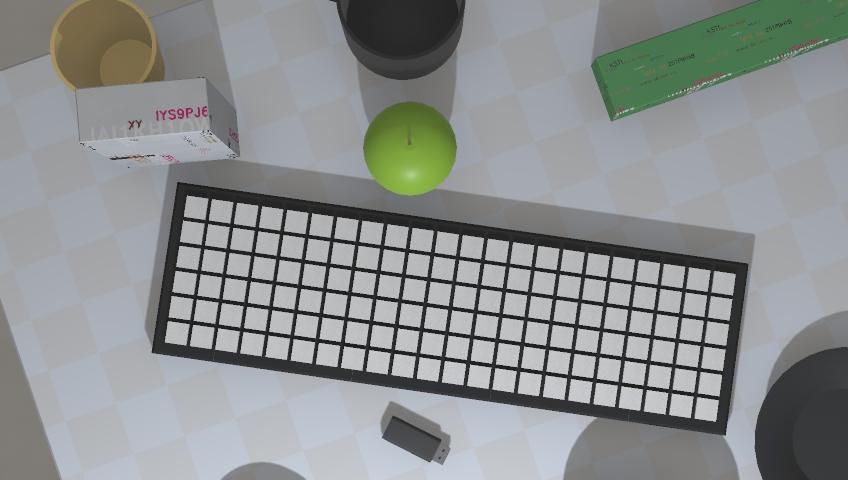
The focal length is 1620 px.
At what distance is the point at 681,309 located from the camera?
1214 millimetres

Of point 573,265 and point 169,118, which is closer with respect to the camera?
point 169,118

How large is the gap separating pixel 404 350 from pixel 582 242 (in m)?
0.156

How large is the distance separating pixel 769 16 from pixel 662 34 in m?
0.080

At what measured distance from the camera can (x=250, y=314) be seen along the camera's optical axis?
1.212m

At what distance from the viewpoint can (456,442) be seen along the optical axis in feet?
4.015

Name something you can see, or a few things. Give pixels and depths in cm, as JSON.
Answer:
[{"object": "cup", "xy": [105, 45], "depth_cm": 122.7}, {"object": "plug", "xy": [415, 441], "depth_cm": 121.5}]

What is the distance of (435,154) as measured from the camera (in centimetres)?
117.6

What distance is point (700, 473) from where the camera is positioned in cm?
122.2

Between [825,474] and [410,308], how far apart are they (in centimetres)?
33.6

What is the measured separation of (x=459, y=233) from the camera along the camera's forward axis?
3.995ft

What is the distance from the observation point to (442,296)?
1.212 m

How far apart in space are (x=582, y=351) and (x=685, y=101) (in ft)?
0.678

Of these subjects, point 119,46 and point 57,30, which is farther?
point 119,46

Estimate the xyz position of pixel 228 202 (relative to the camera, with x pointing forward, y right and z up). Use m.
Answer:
(1.216, -0.147, 0.028)

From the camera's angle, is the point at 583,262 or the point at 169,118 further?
the point at 583,262

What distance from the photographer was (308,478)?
4.011 feet

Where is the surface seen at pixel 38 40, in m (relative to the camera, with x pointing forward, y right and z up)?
(1.987, -0.472, 0.244)
